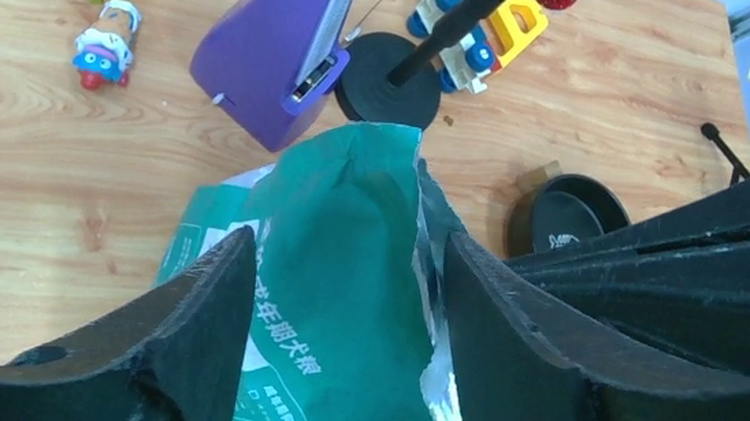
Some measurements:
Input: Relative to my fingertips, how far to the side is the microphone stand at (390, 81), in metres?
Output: Right by 0.033 metres
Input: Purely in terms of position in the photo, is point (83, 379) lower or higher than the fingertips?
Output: Lower
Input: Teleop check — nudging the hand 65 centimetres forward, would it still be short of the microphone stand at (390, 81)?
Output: No
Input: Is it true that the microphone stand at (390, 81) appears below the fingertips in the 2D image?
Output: No
